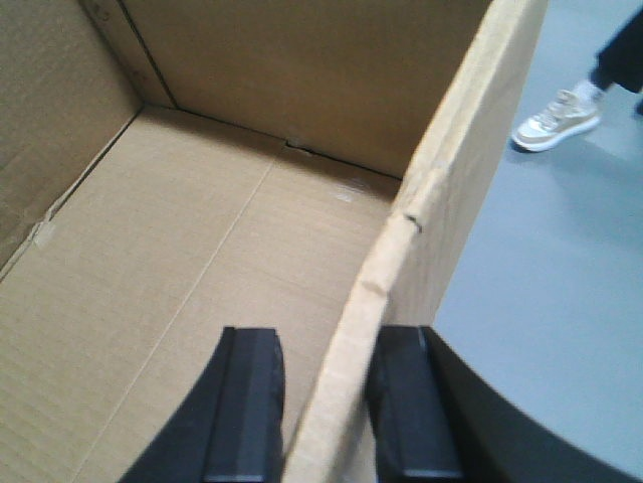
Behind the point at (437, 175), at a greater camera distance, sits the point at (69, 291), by 20.6 cm.
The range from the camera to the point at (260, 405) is 8.6 cm.
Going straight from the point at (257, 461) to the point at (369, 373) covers 3.5 cm.
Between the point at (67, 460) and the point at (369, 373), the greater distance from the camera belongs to the point at (67, 460).
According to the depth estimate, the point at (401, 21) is 24.4 cm from the camera.
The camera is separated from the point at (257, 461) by 7.4 cm.
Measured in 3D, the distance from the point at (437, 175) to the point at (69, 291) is 29.2 cm.
